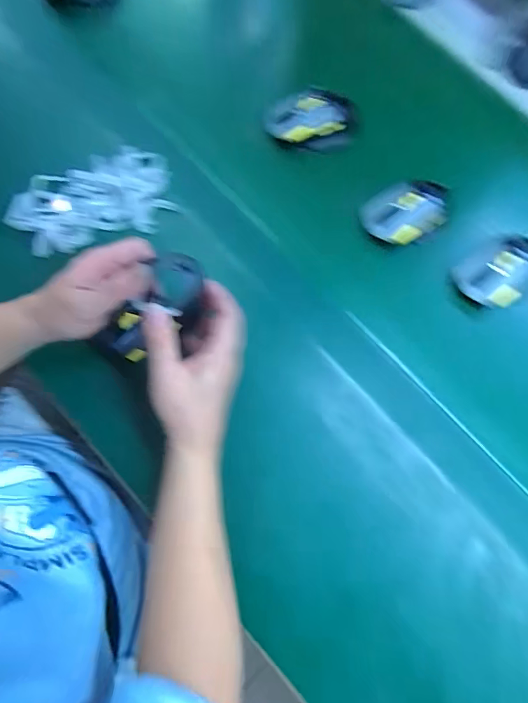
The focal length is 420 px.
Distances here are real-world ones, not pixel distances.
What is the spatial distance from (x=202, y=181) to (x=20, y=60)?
1.363ft

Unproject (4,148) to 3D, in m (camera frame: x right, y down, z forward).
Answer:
(-0.450, -0.353, 0.745)

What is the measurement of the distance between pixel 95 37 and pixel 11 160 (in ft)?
0.858

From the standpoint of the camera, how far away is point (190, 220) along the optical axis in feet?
1.666

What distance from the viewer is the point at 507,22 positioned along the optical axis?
590 millimetres

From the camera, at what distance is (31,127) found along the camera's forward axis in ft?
2.397

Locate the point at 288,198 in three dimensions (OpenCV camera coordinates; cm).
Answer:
(3.2, -19.2, 53.0)

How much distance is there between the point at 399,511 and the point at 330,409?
0.403ft

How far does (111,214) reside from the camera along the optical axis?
48.7 cm

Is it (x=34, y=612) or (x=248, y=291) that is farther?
(x=248, y=291)

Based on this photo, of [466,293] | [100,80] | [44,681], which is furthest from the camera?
[100,80]

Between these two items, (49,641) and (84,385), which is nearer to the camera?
(49,641)

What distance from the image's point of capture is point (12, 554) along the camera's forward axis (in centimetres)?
31.1

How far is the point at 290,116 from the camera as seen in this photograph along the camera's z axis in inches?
20.38

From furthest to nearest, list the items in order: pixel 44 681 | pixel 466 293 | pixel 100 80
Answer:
pixel 100 80
pixel 466 293
pixel 44 681

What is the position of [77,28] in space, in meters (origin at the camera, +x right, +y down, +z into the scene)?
(-0.272, -0.472, 0.631)

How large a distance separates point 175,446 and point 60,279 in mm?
180

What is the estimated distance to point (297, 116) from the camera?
517 mm

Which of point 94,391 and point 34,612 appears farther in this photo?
point 94,391

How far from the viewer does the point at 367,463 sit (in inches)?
16.66

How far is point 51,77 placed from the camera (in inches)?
26.84

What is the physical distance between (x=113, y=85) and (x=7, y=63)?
0.184m

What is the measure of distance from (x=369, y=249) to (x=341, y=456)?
0.248 meters
